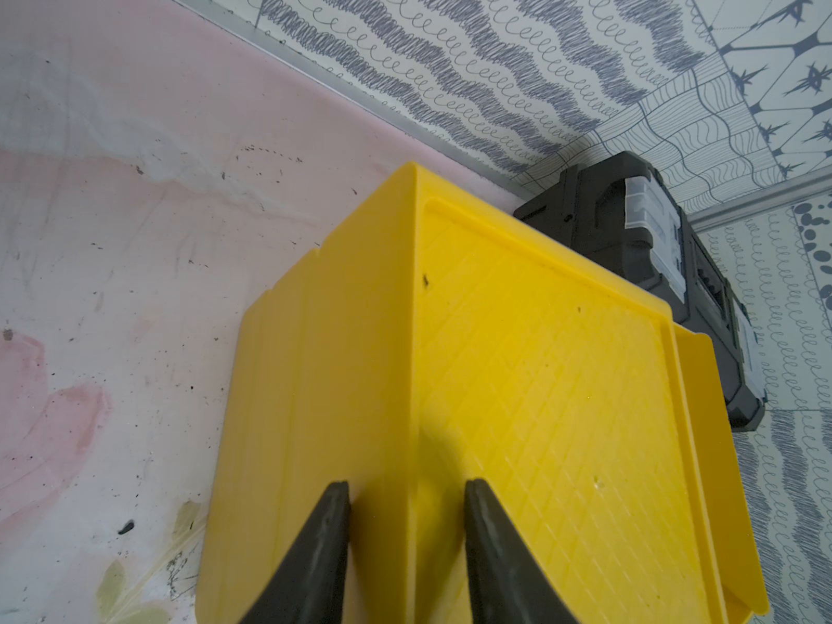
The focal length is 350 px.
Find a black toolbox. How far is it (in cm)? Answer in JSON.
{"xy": [608, 211], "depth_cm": 38.7}
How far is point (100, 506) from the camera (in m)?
0.208
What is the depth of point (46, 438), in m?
0.202
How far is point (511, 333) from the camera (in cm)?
11.6
